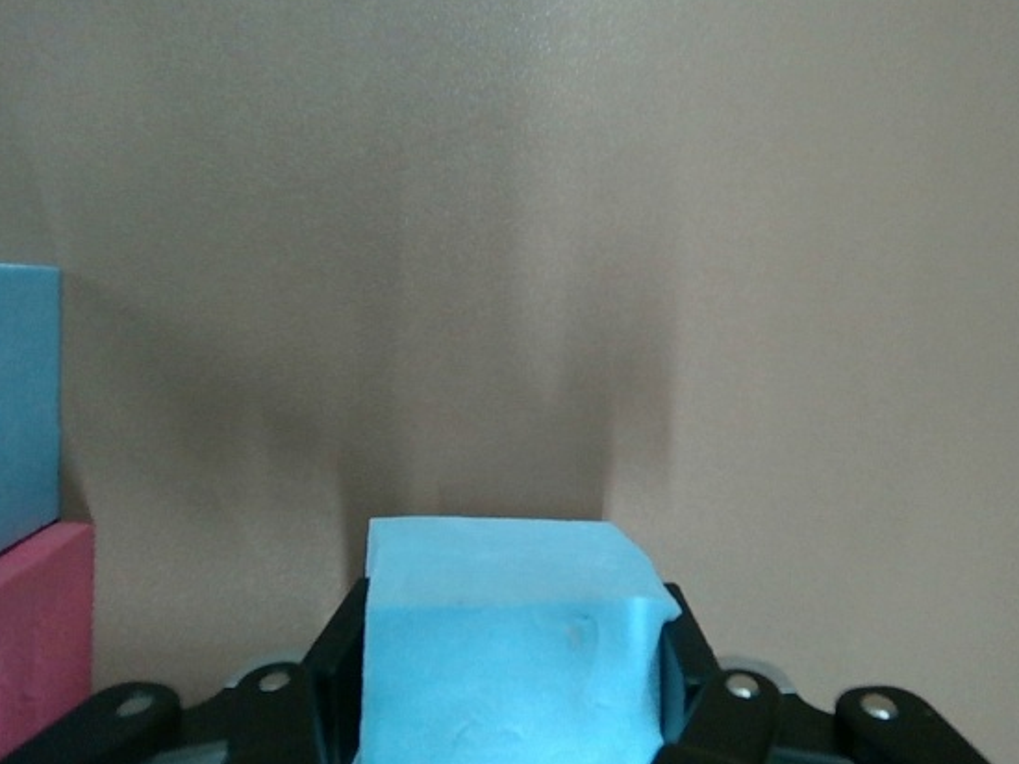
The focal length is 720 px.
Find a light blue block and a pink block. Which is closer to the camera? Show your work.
Light blue block: at (514, 629), depth ≈ 12.4 cm
Pink block: at (28, 601), depth ≈ 14.6 cm
Depths: 12.4 < 14.6
Closer to the camera: light blue block
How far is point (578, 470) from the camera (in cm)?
19.0
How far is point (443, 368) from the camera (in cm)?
18.1
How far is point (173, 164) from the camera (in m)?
0.166
